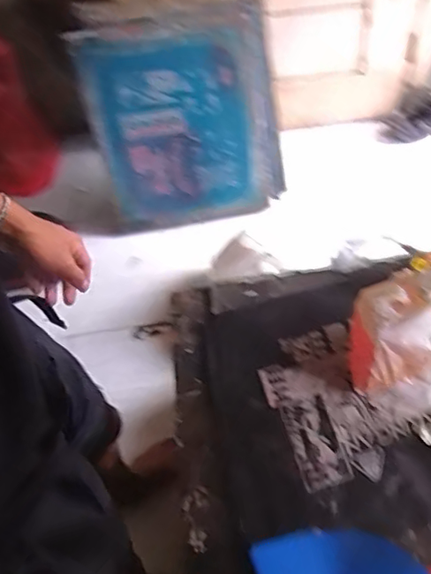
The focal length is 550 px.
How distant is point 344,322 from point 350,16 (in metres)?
1.109

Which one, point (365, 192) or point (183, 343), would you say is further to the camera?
point (365, 192)

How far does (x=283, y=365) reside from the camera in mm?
793

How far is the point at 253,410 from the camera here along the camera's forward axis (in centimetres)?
76.6

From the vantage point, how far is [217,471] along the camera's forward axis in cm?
73.2

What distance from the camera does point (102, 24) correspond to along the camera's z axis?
140.4 cm

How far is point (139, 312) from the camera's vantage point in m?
1.599

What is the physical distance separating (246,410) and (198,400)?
2.75 inches

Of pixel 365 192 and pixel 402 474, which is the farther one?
pixel 365 192

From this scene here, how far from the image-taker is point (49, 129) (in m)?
1.834

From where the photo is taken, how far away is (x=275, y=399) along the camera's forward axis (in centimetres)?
76.7

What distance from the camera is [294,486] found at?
0.704 metres

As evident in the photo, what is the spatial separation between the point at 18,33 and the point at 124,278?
74.9cm

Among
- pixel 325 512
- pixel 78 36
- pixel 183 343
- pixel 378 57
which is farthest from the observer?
pixel 378 57

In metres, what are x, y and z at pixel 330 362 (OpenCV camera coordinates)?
(0.168, 0.110, 0.780)

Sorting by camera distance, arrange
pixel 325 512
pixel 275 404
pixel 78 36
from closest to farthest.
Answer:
pixel 325 512
pixel 275 404
pixel 78 36

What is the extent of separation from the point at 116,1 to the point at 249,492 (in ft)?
4.019

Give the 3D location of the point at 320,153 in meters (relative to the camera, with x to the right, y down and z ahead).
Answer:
(0.357, -0.446, 1.829)

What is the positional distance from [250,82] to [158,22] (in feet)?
0.868

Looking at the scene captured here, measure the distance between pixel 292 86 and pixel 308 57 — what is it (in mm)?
98

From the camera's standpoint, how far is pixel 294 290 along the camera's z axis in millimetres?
847

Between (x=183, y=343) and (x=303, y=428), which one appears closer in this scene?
(x=303, y=428)

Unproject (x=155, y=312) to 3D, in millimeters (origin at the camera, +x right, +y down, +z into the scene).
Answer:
(-160, 74, 1605)
